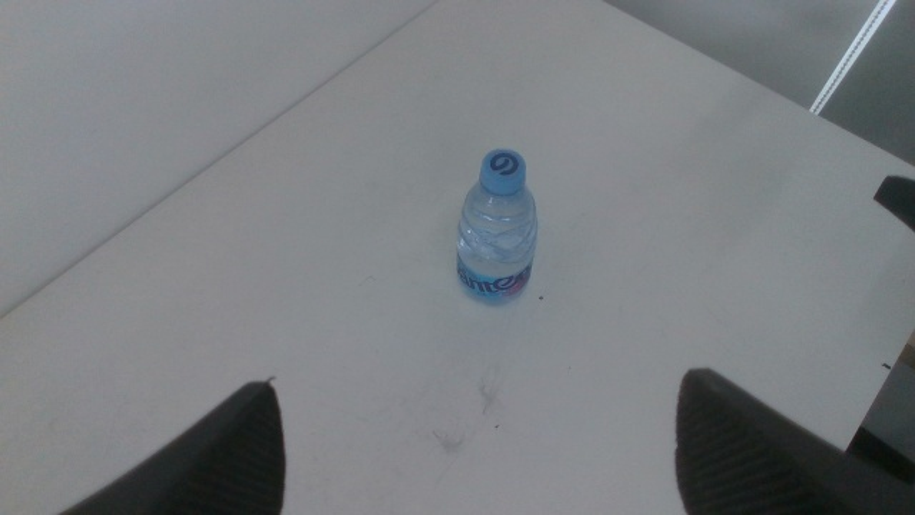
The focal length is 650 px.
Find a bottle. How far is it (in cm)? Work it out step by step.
Position in the image: (496, 229)
Edges: (461, 221), (536, 229)
Size in pixels = √((536 − 461)² + (229 − 221)²) = 75 px
Actual size ≈ 5.9 cm
Distance from the camera = focal length × actual size ÷ size in pixels = 650 × 5.9 ÷ 75 = 51.1 cm
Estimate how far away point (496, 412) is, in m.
0.526
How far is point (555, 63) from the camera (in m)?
0.735
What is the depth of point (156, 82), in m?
0.558
